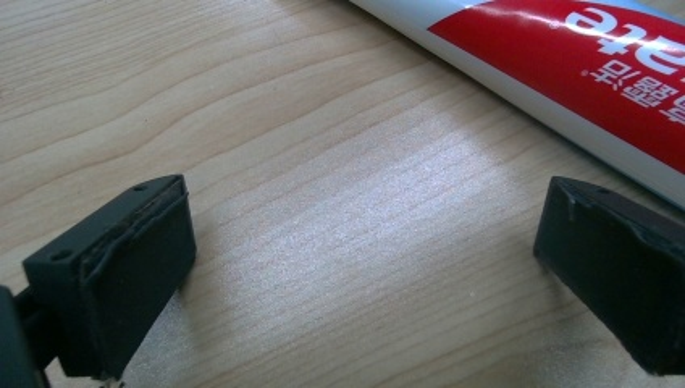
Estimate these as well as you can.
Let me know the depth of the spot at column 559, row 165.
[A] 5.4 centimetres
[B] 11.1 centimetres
B
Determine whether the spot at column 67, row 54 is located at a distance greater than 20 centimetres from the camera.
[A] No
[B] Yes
A
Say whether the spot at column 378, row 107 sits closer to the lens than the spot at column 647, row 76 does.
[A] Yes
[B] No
B
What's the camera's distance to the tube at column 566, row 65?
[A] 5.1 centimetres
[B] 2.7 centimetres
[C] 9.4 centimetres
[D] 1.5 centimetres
C
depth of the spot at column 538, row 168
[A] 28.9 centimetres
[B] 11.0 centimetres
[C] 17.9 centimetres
B
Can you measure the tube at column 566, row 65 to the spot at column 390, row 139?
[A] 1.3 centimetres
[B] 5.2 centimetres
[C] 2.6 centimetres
B
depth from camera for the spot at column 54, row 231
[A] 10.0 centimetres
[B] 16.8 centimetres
A
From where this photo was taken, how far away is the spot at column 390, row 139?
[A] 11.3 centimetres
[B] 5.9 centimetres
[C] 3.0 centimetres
A
